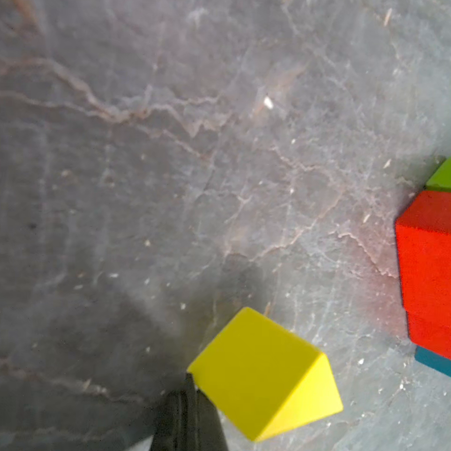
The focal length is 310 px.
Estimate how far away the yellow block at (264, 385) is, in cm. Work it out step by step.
Actual span ≈ 2.9 cm
Opposite edges: (231, 420), (308, 342)
Span in pixels = sqrt((308 - 231)^2 + (420 - 342)^2) = 110 px
Depth = focal length * actual span / span in pixels = 310 * 2.9 / 110 = 8.2 cm
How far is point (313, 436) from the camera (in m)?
0.150
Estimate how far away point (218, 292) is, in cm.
9.7
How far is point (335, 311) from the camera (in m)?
0.138
